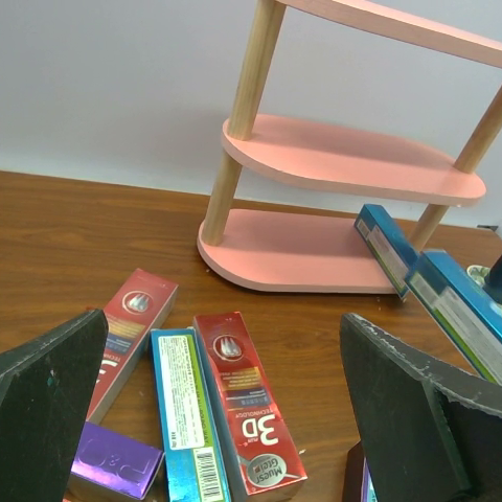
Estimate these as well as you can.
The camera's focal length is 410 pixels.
Question: Which direction, left or right, aligns the end effector with the purple carton near (115, 468)?
Answer: left

Question: From the tips of the fingers, how far forward along the approach axis is the blue toothpaste carton near (194, 464)? Answer in cm.
Answer: approx. 1.4 centimetres

Question: What distance lies between the red carton near (264, 465) and the tips of the gripper? Answer in cm.
Answer: approx. 25.7 centimetres

Question: Please say if the blue toothpaste carton near (194, 464) is on the left or right of the tool.
Answer: left

